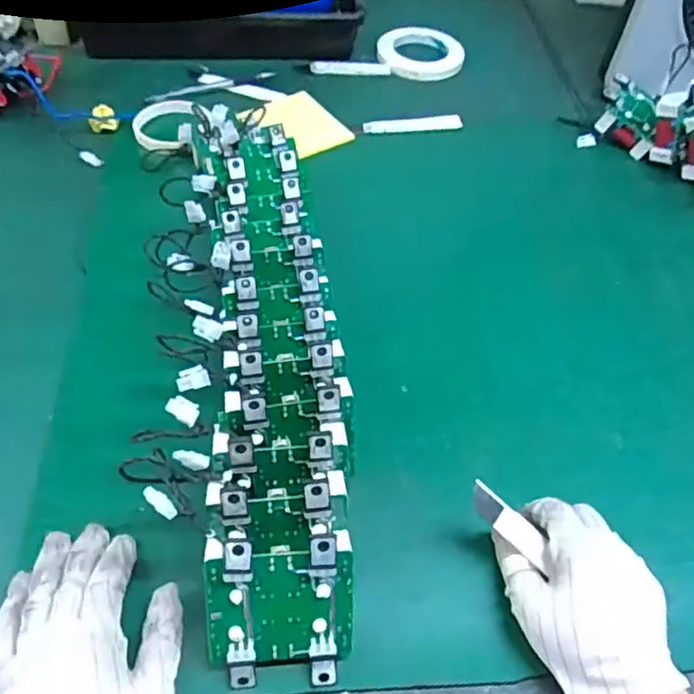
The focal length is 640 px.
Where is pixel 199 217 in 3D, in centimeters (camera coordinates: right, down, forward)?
(-12.3, -10.8, 53.3)

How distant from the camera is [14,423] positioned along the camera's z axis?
49.3cm

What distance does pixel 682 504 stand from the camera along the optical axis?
48.1 centimetres

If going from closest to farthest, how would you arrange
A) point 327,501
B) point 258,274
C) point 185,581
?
1. point 327,501
2. point 185,581
3. point 258,274

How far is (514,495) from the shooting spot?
0.467 meters

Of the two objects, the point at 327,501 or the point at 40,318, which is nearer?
the point at 327,501

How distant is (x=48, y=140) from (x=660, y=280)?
0.674m

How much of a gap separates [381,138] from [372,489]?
1.500ft

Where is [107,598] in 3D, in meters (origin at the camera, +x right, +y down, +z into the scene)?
(-0.142, 0.149, 0.377)

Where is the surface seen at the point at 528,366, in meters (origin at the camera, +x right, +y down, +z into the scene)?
(0.160, 0.017, 0.561)

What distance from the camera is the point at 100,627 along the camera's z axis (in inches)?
14.19

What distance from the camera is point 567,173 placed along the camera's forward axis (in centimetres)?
75.4

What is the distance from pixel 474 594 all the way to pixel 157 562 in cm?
21.2

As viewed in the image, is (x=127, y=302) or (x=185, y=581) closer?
(x=185, y=581)

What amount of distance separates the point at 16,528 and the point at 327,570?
8.96 inches

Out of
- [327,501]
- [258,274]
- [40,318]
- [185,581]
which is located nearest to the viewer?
[327,501]

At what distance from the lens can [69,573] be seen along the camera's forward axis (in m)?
0.398

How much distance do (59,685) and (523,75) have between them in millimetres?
860

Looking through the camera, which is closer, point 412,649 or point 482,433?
point 412,649

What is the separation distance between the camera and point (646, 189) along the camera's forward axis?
0.735 meters

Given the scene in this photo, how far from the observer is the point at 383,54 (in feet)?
2.845

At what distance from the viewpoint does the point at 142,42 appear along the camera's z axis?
841 millimetres

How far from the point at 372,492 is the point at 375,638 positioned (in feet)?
0.324
